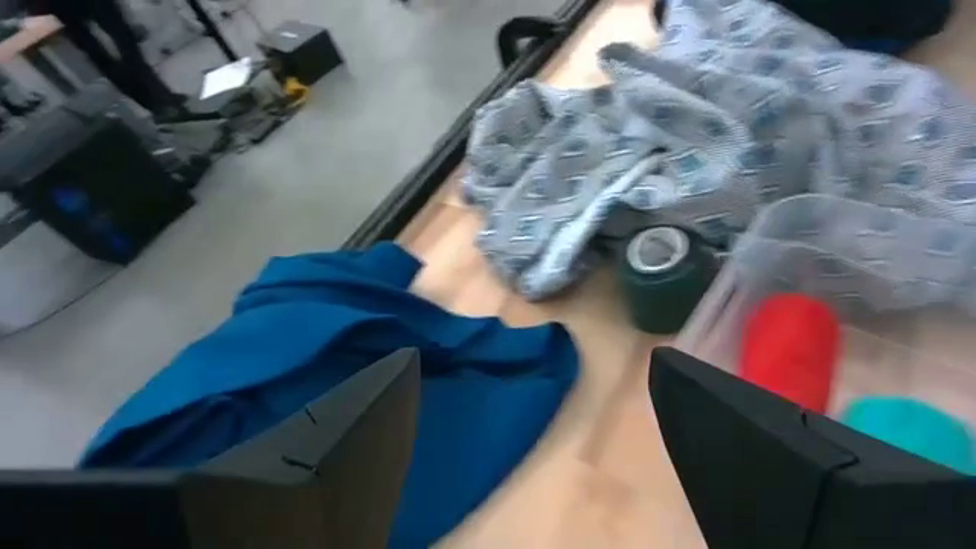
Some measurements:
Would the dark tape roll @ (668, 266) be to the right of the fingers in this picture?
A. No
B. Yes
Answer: B
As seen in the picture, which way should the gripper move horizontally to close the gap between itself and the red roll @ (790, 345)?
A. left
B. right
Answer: B
